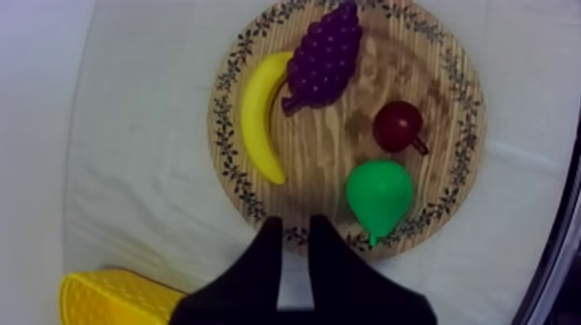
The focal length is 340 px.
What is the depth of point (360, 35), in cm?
34.4
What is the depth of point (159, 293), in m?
0.421
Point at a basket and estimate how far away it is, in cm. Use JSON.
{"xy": [112, 297], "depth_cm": 35.6}
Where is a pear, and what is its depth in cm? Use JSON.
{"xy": [379, 194], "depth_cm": 33.2}
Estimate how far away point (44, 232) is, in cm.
47.4
